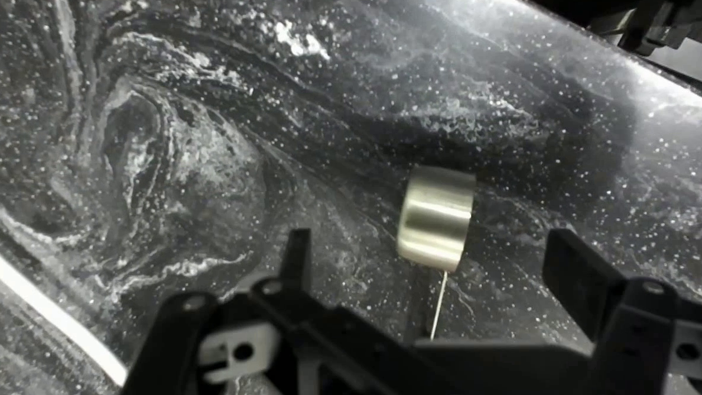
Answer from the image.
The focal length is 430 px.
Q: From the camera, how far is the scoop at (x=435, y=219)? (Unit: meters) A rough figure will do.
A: Close to 0.16 meters.
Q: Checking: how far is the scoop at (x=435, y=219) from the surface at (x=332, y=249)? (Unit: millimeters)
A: They're about 72 millimeters apart.
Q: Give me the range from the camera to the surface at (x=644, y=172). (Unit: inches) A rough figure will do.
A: About 7 inches.
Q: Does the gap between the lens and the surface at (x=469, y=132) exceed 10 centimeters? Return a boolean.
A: True
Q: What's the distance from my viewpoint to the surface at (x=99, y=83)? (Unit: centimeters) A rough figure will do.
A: I'd estimate 22 centimeters.
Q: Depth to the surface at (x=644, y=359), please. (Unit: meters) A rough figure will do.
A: Maybe 0.08 meters.
